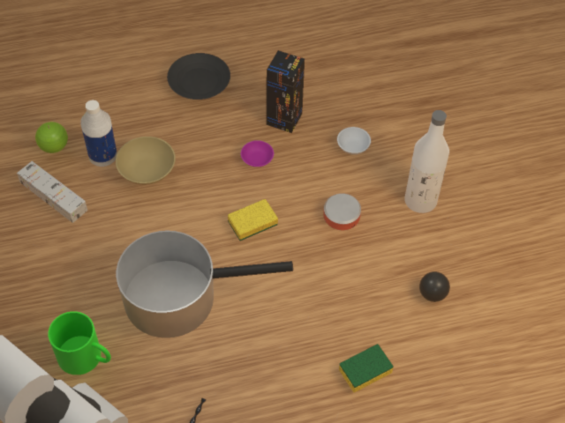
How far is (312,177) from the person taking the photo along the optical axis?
2.360 meters

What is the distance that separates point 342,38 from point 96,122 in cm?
73.1

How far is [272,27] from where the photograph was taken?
2.644 metres

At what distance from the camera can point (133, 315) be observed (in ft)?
6.816

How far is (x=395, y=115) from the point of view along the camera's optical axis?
2474 millimetres

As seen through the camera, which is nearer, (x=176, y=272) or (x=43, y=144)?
(x=176, y=272)

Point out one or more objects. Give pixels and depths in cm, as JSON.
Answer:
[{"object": "can", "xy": [342, 211], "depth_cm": 226.1}]

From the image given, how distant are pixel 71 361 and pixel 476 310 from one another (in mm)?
862

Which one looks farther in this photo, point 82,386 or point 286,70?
point 286,70

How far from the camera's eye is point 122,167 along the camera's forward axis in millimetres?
2343

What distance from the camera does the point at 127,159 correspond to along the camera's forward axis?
93.12 inches

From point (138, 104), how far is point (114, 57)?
0.175 metres

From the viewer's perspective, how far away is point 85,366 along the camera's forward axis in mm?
2036

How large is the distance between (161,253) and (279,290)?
270 millimetres

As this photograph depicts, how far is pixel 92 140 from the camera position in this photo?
229.2 centimetres

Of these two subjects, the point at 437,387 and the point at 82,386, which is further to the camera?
the point at 437,387

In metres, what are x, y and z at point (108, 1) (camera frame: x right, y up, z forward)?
(-0.470, 0.568, 2.693)

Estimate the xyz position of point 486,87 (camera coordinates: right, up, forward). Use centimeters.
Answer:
(51.8, 31.4, 253.2)
